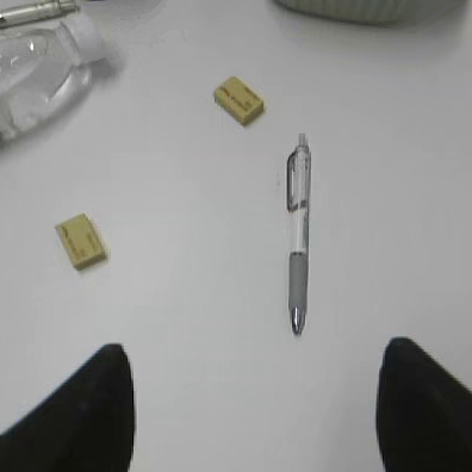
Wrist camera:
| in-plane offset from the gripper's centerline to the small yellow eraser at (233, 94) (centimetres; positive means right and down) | -1.3, -1.0 |
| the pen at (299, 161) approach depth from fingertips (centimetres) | 30.3 |
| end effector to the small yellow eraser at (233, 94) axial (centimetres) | 33.6 |
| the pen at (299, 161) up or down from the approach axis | down |
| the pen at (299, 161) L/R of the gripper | right |
